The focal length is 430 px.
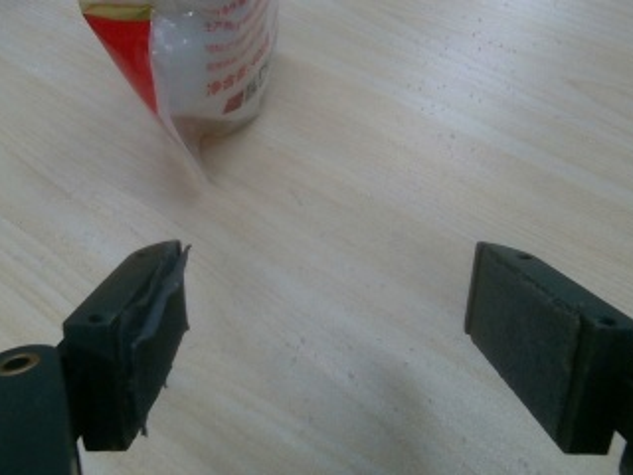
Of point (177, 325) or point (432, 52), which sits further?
point (432, 52)

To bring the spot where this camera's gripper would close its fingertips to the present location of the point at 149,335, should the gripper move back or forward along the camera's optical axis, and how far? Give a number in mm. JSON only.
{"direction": "back", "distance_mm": 43}

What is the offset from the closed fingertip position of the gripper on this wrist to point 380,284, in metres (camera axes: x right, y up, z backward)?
(0.021, -0.009, -0.035)

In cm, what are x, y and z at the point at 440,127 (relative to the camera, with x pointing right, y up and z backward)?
(5.3, 4.7, -18.8)

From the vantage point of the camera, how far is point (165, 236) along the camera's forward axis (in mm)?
151

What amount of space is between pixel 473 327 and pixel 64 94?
0.628ft

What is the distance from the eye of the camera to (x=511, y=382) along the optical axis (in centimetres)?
8.6

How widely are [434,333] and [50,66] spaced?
20.5 centimetres

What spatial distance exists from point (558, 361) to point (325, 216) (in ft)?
0.324

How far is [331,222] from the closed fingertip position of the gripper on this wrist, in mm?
48

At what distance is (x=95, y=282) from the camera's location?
14.0 cm

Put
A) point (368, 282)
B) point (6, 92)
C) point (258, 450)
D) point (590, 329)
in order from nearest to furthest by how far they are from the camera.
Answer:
point (590, 329), point (258, 450), point (368, 282), point (6, 92)

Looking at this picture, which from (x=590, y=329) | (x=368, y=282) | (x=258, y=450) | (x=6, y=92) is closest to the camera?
(x=590, y=329)

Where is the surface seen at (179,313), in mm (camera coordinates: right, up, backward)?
(-28, -15, -86)

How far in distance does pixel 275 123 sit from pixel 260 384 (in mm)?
108

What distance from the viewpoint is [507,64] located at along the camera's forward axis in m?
0.215

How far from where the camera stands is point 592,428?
7.2 cm

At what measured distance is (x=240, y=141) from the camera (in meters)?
0.177

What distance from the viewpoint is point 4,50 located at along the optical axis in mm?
198

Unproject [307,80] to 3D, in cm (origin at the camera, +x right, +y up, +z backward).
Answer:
(-0.4, 7.3, -19.9)

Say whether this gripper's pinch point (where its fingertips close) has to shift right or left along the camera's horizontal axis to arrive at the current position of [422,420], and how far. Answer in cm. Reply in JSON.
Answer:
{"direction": "right", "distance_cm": 3.0}

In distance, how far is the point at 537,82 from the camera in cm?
20.9

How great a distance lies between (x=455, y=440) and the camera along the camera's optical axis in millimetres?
124

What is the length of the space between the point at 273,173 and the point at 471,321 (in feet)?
0.321

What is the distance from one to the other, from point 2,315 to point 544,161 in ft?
0.687

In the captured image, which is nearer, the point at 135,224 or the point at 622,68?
the point at 135,224
